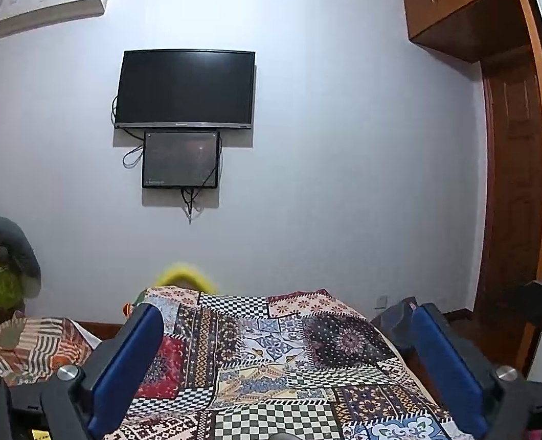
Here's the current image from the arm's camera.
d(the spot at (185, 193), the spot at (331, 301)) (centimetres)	95
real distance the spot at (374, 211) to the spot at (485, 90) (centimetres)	134
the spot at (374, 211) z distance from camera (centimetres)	182
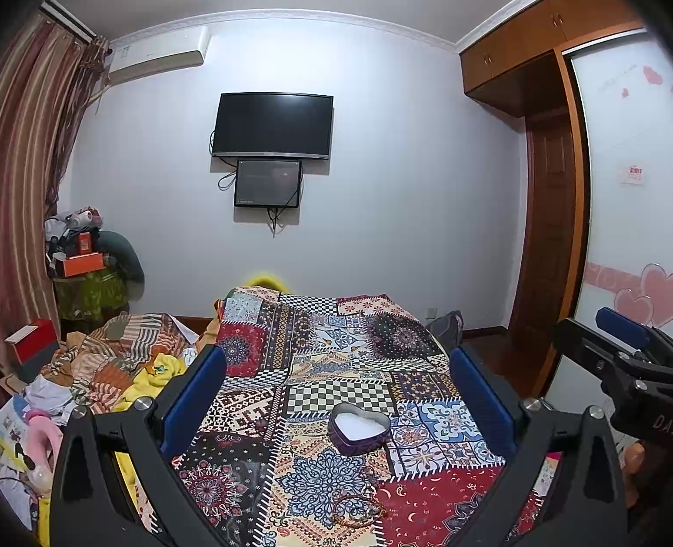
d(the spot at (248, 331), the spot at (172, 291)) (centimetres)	113
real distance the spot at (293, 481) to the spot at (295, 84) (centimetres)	191
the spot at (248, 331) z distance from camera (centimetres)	80
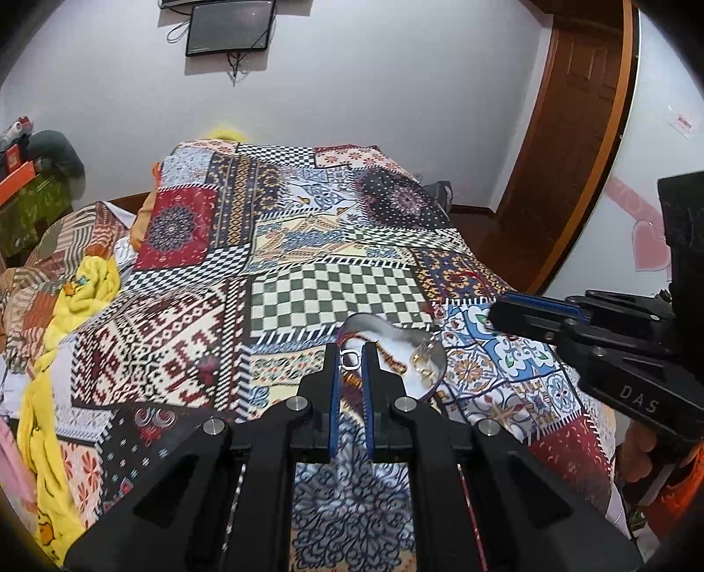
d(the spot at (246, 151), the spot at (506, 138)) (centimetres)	193
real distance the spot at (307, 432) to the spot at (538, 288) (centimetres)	139
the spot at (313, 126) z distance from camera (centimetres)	126
